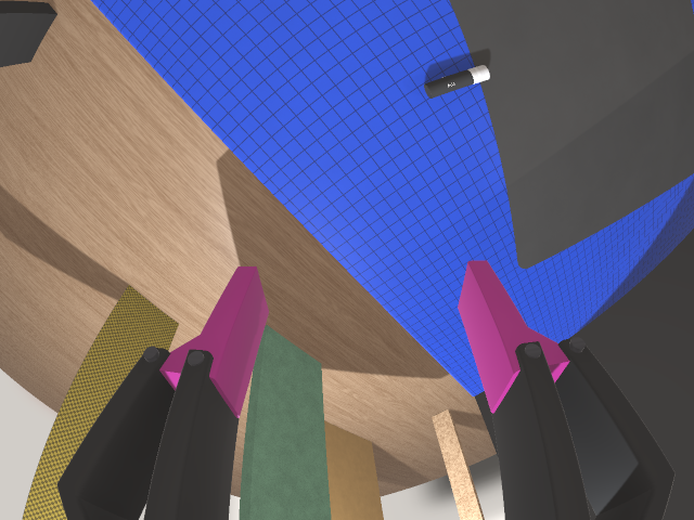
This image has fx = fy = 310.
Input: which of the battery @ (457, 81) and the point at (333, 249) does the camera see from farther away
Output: The point at (333, 249).
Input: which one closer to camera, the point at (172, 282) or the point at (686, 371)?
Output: The point at (686, 371).
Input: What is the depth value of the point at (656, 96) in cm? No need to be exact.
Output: Around 17cm.
